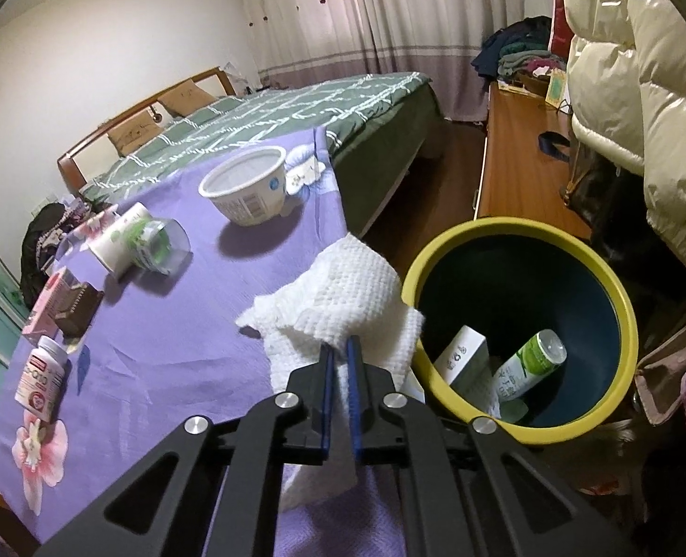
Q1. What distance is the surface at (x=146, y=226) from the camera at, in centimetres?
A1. 23.3

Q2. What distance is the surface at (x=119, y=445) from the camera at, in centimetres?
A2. 13.2

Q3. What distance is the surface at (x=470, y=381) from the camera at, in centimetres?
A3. 32.0

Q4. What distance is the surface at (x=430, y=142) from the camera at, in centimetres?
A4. 214.2

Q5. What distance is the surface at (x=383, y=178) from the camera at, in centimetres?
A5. 116.1

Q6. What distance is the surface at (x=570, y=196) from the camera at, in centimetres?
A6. 43.0

